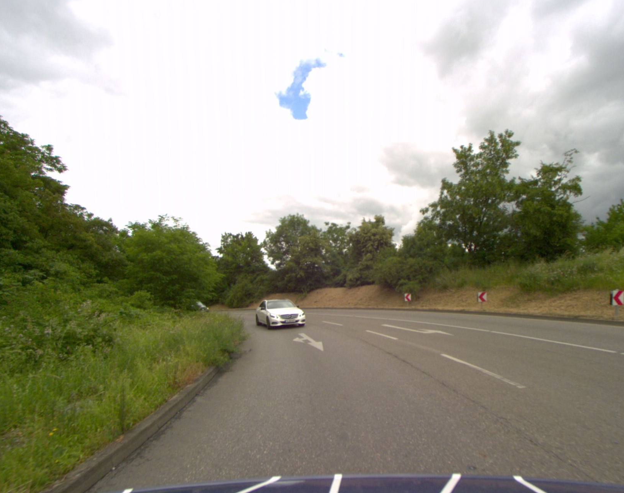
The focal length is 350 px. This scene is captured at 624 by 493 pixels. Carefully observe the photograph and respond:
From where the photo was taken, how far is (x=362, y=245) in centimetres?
3632

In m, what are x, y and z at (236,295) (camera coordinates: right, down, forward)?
(-9.29, 6.23, 44.31)

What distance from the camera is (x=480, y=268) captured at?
27.6 m

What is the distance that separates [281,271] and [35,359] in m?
40.2

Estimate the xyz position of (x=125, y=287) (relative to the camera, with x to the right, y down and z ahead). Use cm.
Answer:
(-981, 224, 1936)

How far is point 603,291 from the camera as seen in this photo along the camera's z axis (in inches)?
548

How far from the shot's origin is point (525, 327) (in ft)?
38.2

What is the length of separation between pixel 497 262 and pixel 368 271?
12795 millimetres

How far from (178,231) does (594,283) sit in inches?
768

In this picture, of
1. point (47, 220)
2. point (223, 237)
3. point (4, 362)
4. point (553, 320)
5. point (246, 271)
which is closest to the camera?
point (4, 362)

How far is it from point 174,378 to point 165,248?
10.7 m

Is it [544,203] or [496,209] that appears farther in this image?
[496,209]

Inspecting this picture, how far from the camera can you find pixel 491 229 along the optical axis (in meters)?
24.9

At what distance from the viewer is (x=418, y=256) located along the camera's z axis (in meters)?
27.0

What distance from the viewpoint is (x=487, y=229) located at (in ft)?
81.9

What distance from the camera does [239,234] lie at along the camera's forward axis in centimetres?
5240

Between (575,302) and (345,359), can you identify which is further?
(575,302)

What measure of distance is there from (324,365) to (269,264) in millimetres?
42277

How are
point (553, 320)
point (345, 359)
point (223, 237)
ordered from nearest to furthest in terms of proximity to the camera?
point (345, 359) < point (553, 320) < point (223, 237)

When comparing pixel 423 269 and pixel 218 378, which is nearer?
pixel 218 378

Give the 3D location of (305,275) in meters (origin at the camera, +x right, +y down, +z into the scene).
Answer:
(-0.54, 3.19, 38.33)

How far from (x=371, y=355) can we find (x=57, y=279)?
1265cm

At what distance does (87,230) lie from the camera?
17.9 meters
